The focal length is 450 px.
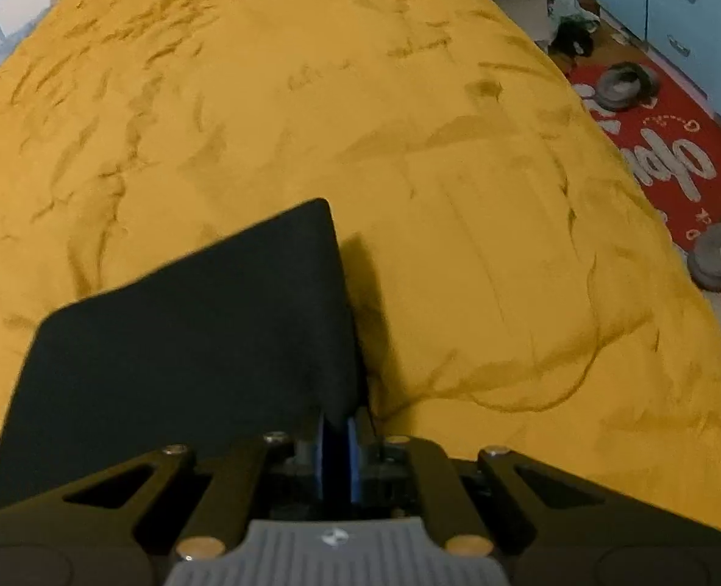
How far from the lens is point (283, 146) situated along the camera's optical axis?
0.32 metres

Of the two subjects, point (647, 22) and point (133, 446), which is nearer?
point (133, 446)

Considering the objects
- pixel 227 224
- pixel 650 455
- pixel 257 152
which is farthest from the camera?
pixel 257 152

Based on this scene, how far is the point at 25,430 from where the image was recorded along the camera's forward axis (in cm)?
18.2

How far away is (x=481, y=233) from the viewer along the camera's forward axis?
0.757 feet

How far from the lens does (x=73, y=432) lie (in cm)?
17.3

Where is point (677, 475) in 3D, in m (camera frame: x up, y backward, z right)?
(-0.076, -0.149, 0.138)

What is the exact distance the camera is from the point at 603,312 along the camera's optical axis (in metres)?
0.20

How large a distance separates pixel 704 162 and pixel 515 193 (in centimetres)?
104.6

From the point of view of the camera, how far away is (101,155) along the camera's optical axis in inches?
17.44

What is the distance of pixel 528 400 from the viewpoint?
0.578 feet

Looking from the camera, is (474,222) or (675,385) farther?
(474,222)

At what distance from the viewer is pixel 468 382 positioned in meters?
0.19

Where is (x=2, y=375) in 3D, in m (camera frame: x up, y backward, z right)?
(-0.063, -0.272, -0.281)

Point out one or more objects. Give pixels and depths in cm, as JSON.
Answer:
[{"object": "pants", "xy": [184, 338], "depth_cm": 18.1}]

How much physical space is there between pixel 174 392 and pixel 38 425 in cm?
9.5

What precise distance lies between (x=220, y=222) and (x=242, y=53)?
1.057ft

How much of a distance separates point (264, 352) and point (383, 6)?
1.570ft
